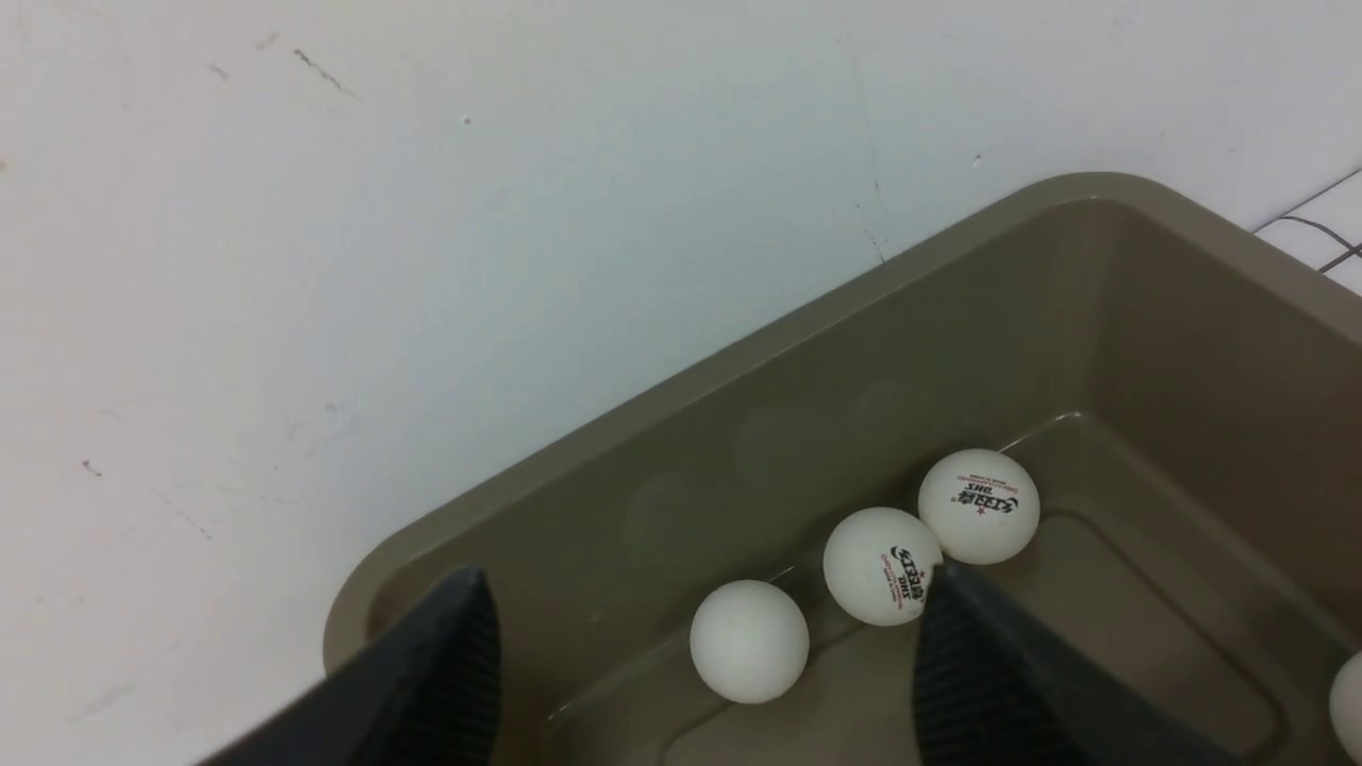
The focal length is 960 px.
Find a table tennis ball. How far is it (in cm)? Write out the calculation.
Pixel: (749, 629)
Edge pixels: (739, 702), (759, 580)
Apparent size = √((759 - 739)² + (702 - 580)²) = 124 px
Real size ≈ 3.8 cm
Depth = focal length · real size / apparent size = 960 · 3.8 / 124 = 29.4 cm
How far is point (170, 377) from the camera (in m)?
0.232
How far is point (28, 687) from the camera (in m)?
0.270
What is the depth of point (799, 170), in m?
0.276
